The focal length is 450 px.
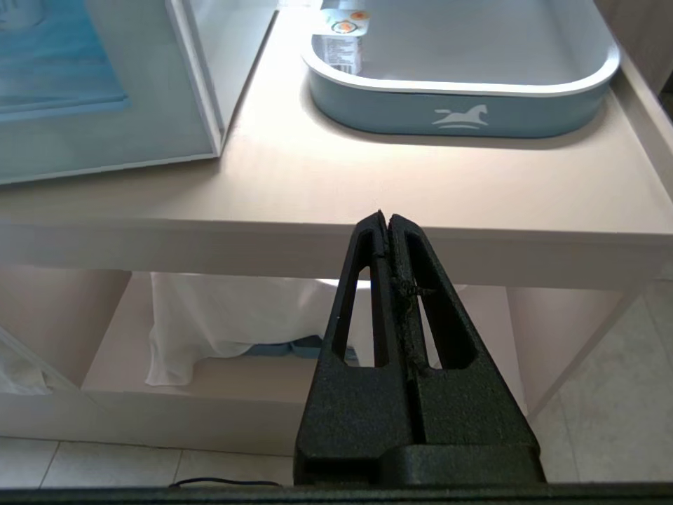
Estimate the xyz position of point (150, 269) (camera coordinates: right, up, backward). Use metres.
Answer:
(-0.207, -0.019, -0.513)

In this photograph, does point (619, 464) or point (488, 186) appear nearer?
point (488, 186)

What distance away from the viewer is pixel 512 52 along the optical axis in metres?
0.582

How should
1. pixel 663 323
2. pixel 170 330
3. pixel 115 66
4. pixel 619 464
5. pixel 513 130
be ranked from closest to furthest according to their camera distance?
pixel 115 66 → pixel 513 130 → pixel 170 330 → pixel 619 464 → pixel 663 323

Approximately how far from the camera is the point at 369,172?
0.458 m

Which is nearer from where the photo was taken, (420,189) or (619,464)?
(420,189)

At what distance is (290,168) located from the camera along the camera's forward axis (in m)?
0.465

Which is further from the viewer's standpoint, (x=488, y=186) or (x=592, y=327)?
(x=592, y=327)

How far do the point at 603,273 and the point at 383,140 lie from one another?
10.33 inches

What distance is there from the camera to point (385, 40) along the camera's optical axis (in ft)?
1.992

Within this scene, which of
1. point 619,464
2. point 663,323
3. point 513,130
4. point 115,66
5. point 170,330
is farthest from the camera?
point 663,323

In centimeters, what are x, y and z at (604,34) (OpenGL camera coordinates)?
(29.8, 24.2, -49.4)

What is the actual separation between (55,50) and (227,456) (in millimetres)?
1021

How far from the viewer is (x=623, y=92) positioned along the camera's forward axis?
499mm

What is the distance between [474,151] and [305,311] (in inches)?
14.99

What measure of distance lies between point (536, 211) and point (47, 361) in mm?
796

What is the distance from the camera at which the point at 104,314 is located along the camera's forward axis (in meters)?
0.920

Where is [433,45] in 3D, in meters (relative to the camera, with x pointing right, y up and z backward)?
(0.129, 0.276, -0.603)

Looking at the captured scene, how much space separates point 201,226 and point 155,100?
0.391 ft

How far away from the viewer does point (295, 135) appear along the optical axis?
0.496 meters

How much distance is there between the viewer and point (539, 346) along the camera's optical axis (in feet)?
2.409

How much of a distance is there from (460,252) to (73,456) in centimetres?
120.2

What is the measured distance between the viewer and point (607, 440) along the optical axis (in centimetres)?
112.3
